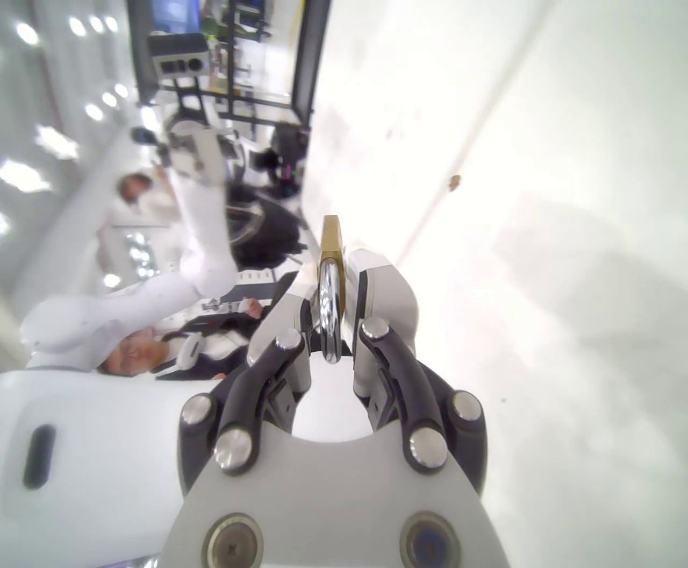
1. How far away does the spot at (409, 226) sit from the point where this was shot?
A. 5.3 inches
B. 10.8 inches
B.
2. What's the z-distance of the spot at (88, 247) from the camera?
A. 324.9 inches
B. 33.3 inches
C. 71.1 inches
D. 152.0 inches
D.
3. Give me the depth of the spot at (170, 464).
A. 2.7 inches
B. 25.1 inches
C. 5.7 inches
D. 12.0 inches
D.
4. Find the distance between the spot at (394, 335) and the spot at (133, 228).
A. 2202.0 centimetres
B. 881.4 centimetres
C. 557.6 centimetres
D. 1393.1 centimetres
C.
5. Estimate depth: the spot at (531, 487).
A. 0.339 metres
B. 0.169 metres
B.
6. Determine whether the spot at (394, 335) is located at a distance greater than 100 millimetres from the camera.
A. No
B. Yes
A.
